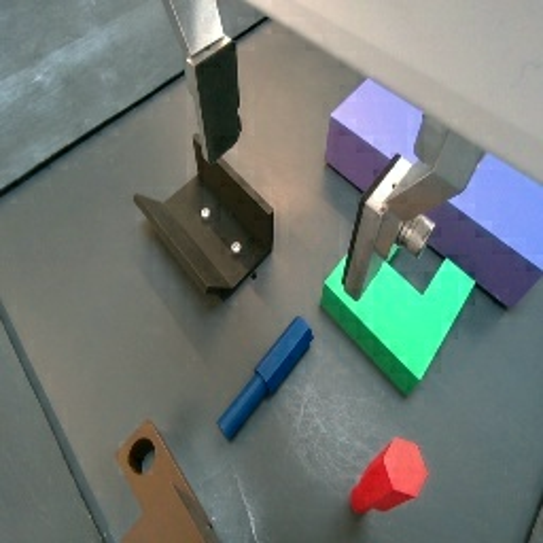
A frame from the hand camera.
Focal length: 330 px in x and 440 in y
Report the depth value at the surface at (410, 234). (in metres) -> about 0.116 metres
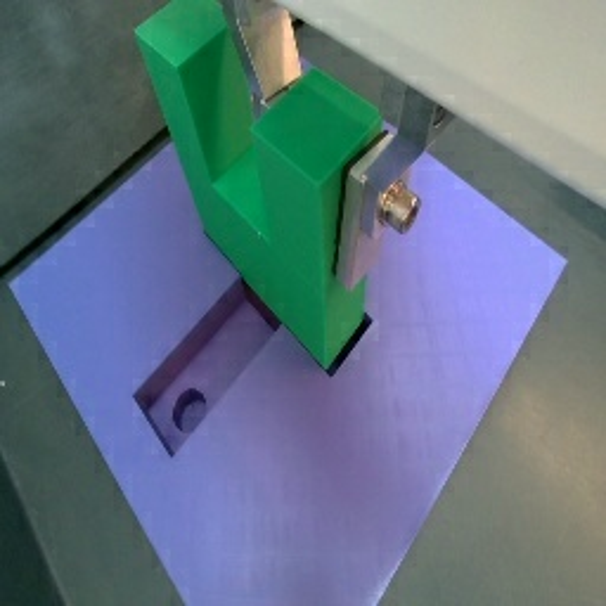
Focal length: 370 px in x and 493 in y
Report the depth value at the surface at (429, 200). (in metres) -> about 0.228 metres
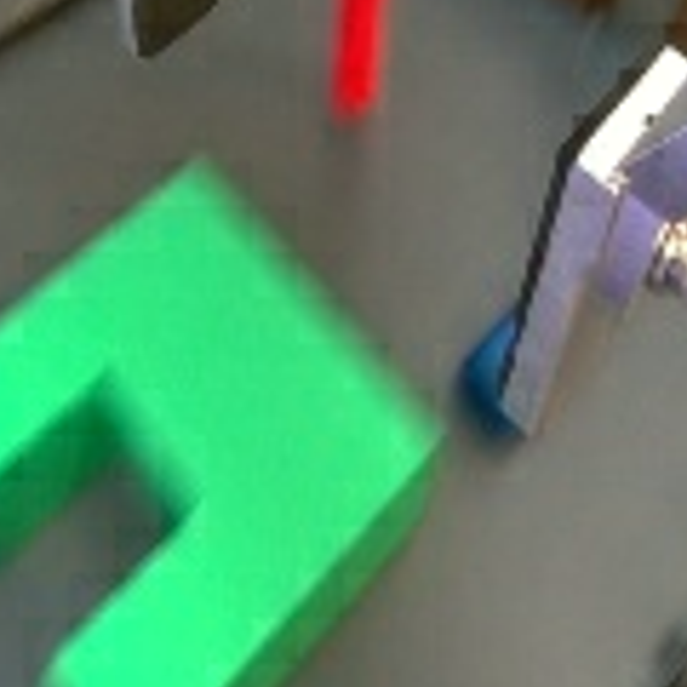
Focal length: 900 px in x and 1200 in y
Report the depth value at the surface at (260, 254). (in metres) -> about 0.255 metres
